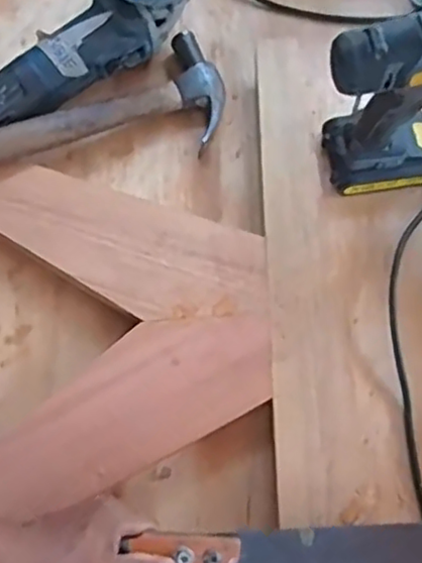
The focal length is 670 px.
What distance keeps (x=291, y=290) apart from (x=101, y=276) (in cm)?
17.1

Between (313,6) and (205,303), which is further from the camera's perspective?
(313,6)

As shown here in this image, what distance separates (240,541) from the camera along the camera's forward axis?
517mm

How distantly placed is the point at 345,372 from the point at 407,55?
0.848ft

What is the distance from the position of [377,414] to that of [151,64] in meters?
0.42

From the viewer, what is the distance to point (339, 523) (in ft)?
1.74

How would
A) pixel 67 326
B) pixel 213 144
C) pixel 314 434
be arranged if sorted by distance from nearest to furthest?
pixel 314 434
pixel 67 326
pixel 213 144

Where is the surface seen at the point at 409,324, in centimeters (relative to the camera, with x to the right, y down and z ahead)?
(18.2, 3.9, 62.5)

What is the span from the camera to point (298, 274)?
1.973 ft

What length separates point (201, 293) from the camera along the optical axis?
594 millimetres

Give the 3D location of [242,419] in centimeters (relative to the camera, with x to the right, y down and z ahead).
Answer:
(2.7, 12.0, 58.9)

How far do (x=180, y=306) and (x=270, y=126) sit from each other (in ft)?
0.64

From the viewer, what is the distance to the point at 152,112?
662mm

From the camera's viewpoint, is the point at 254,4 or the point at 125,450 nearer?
the point at 125,450

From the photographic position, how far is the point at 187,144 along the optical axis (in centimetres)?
67.3

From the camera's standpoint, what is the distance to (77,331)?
2.007 ft

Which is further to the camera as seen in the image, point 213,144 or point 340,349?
point 213,144

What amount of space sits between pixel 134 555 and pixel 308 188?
347 millimetres

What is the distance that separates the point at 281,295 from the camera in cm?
59.6

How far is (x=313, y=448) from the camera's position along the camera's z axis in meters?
0.55

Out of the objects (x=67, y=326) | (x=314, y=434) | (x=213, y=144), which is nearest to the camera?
(x=314, y=434)

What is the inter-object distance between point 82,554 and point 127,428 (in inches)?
4.82

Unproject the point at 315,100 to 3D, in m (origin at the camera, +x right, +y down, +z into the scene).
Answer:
(0.109, -0.190, 0.698)
